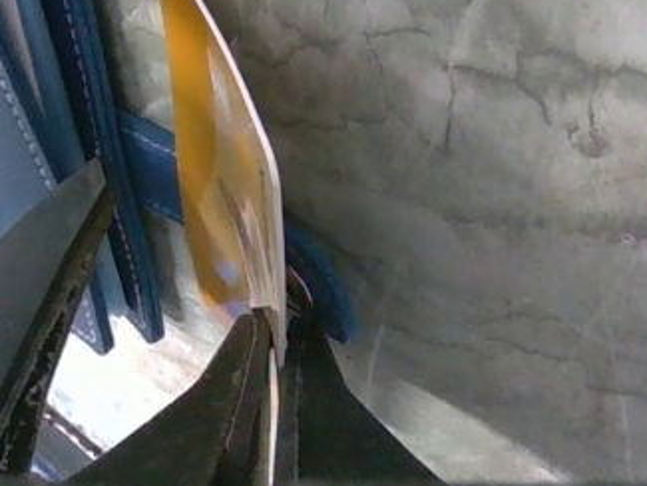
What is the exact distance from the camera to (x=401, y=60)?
10.6 cm

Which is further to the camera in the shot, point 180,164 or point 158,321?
point 158,321

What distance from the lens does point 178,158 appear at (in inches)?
5.96

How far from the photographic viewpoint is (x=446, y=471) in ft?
0.500

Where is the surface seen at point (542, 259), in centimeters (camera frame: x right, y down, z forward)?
(2.7, 0.2, 10.8)

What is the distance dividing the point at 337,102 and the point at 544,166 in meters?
0.032

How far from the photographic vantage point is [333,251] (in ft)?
0.461

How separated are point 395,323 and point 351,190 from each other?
0.97 inches

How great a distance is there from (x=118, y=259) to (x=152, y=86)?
0.151 feet

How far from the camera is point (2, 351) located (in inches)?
5.68

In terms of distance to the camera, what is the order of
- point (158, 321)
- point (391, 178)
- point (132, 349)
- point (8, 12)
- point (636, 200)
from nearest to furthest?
1. point (636, 200)
2. point (391, 178)
3. point (8, 12)
4. point (158, 321)
5. point (132, 349)

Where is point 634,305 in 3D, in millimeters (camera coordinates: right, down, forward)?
(36, 7, 101)

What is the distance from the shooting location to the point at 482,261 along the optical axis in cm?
11.5

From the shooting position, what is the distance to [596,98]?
3.52 inches

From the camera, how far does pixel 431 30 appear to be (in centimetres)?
10.0

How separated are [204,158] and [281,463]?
0.071 meters

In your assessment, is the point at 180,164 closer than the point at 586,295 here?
No

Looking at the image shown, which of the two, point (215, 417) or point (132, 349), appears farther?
point (132, 349)

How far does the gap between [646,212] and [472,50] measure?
26 millimetres

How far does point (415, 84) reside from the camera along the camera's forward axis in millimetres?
106

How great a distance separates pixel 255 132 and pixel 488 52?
0.040 m

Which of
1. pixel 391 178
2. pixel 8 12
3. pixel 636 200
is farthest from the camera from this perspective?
pixel 8 12

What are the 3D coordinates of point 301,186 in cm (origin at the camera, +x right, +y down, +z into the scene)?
(-0.3, -0.9, 13.7)
